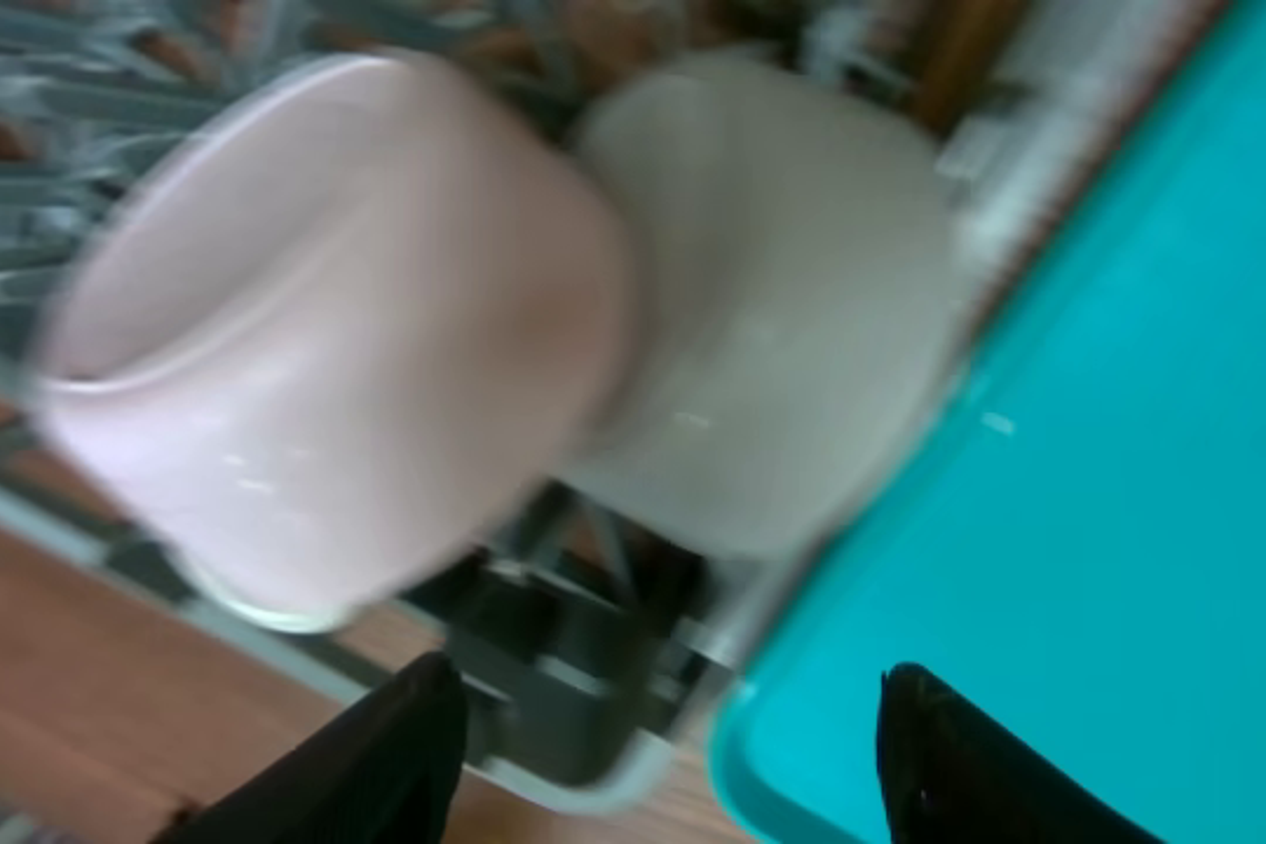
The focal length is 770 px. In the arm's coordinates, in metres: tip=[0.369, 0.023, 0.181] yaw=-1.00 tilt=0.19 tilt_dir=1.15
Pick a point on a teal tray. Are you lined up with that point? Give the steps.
Teal tray: pixel (1096, 559)
Where the gripper would land: (701, 502)
Offset right in the image ~ 0.136 m
Offset up in the image ~ -0.065 m
Image right, in the arm's axes = (cos(yaw), sin(yaw)) = (cos(-1.00), sin(-1.00)) = (0.540, -0.841)
Image up, in the arm's axes = (-sin(yaw), cos(yaw)) = (0.841, 0.540)
Move = offset right * image right + offset up * image up = 0.136 * (0.540, -0.841) + (-0.065) * (0.841, 0.540) = (0.019, -0.149) m
Goal = tip + move = (0.369, 0.023) + (0.019, -0.149) = (0.388, -0.126) m
Distance to move = sqrt(0.019**2 + (-0.149)**2) = 0.150 m
Lined up (within 0.02 m)? 0.150 >= 0.02, so no
